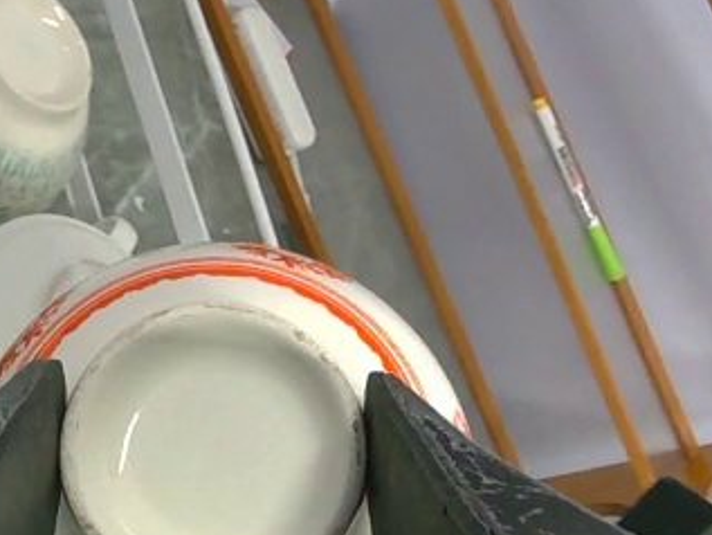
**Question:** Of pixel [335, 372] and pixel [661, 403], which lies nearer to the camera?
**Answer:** pixel [335, 372]

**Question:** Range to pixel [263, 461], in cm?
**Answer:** 13.9 cm

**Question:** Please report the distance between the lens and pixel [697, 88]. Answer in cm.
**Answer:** 71.5 cm

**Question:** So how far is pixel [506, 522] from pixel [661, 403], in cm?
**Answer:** 64.8 cm

